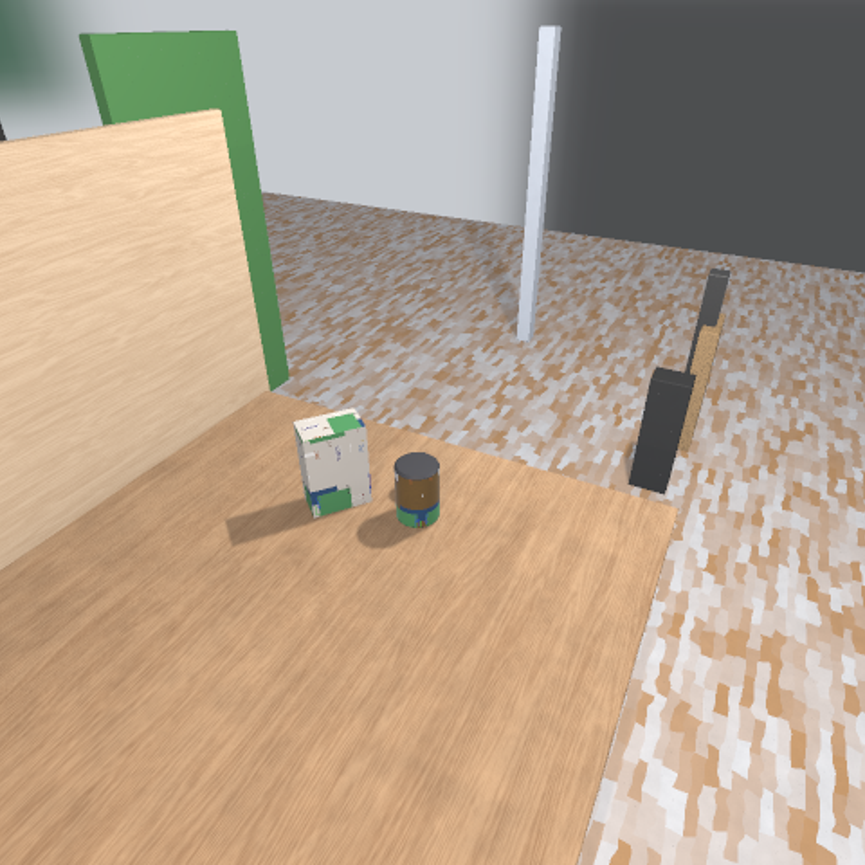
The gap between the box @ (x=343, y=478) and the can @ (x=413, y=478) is 0.053 metres.
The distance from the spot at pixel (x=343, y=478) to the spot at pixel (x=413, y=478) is 0.137 metres.
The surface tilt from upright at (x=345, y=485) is 0 deg.
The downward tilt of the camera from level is 34 deg.
